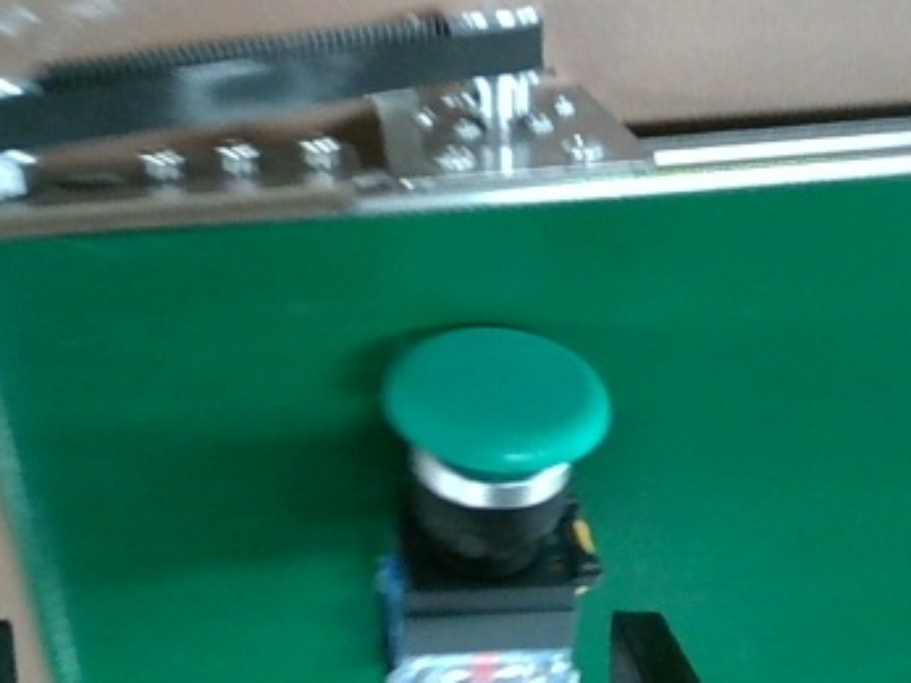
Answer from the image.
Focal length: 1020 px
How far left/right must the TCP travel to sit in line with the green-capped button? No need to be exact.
3 cm right.
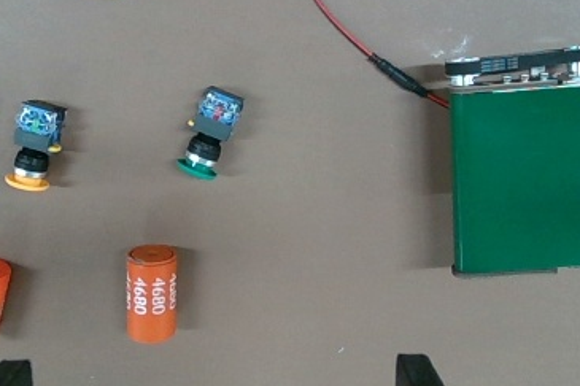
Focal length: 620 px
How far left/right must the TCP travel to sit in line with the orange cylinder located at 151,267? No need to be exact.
8 cm left.
